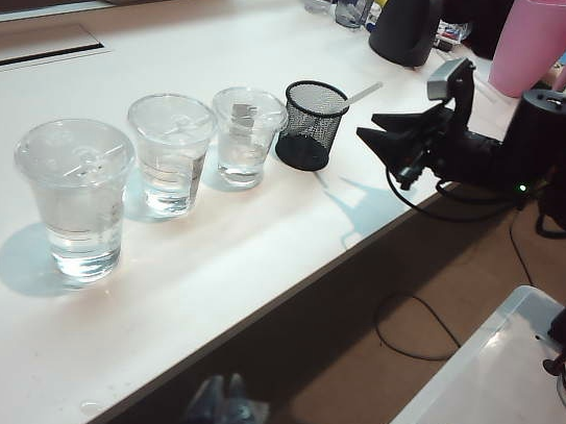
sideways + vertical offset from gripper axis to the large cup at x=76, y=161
left 16.0 centimetres, down 8.3 centimetres
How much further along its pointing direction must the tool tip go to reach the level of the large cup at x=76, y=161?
30.7 centimetres
